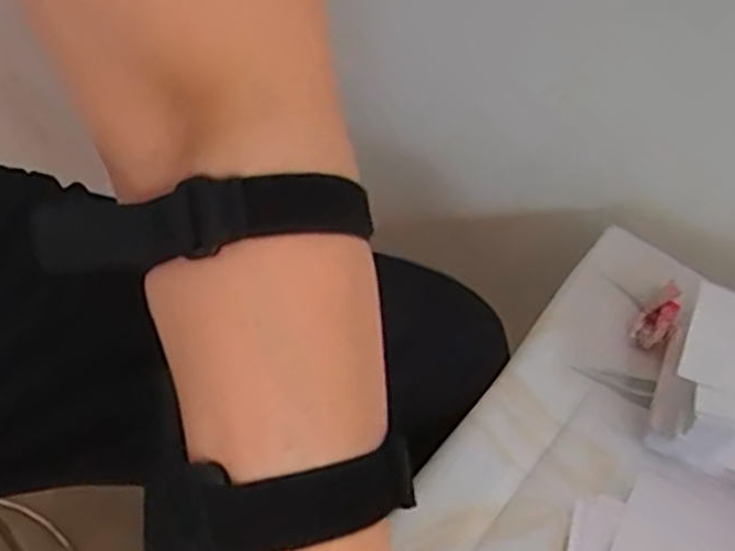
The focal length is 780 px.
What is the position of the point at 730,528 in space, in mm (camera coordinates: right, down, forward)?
(179, 125, 397)

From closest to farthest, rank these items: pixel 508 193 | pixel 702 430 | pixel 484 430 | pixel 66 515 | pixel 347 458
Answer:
pixel 347 458 → pixel 702 430 → pixel 484 430 → pixel 508 193 → pixel 66 515

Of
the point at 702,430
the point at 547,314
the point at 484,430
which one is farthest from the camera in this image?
the point at 547,314

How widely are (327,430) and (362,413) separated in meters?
0.015

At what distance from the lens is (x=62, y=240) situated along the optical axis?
43.5cm

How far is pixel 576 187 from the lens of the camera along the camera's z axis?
1.801 ft

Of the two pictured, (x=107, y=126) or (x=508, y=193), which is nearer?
(x=107, y=126)

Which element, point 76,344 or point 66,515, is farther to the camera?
point 66,515

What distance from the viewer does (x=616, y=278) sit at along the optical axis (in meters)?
0.509

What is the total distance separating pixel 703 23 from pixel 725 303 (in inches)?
7.46

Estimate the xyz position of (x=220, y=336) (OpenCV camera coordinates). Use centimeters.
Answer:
(-4.2, 1.7, 22.1)

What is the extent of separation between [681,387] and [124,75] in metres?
0.317

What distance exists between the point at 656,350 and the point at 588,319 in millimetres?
43

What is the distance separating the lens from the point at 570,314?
487 mm

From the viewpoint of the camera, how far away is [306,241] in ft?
0.715

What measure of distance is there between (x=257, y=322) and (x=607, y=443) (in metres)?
0.273

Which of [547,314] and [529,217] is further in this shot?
[529,217]

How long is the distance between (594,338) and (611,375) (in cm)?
2.7

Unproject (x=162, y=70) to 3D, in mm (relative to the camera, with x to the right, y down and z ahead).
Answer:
(-55, -55, 204)

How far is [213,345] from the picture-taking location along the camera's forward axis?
223 millimetres

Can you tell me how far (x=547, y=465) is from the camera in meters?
0.418

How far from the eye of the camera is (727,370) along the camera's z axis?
1.325 feet

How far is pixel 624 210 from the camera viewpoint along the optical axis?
0.537 meters
